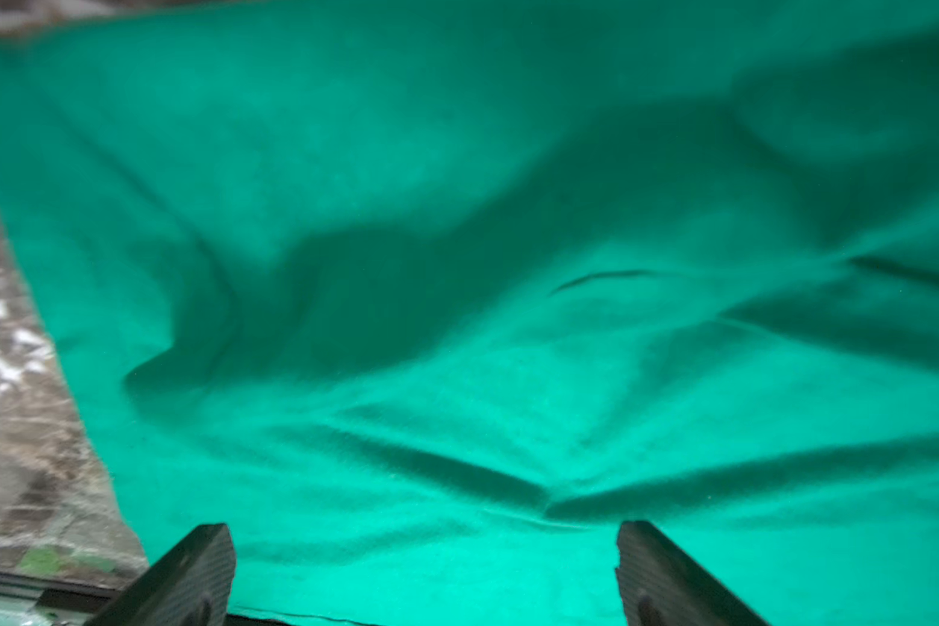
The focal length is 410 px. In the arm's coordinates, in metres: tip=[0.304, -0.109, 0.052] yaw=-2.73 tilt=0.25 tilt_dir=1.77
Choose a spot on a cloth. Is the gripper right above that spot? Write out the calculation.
Cloth: pixel (717, 263)
Going straight down, the gripper lands at: (428, 400)
Error right in the image ≈ 0.061 m
Error up in the image ≈ 0.052 m
Image right, in the arm's axes = (cos(yaw), sin(yaw)) = (cos(-2.73), sin(-2.73)) = (-0.916, -0.400)
Image up, in the arm's axes = (-sin(yaw), cos(yaw)) = (0.400, -0.916)
Move = error right × image right + error up × image up = 0.061 × (-0.916, -0.400) + 0.052 × (0.400, -0.916) = (-0.035, -0.072) m
Goal = tip + move = (0.304, -0.109) + (-0.035, -0.072) = (0.269, -0.181) m
Length of the move = √((-0.035)² + (-0.072)²) = 0.080 m
Lined up (within 0.02 m)? 0.080 ≥ 0.02, so no
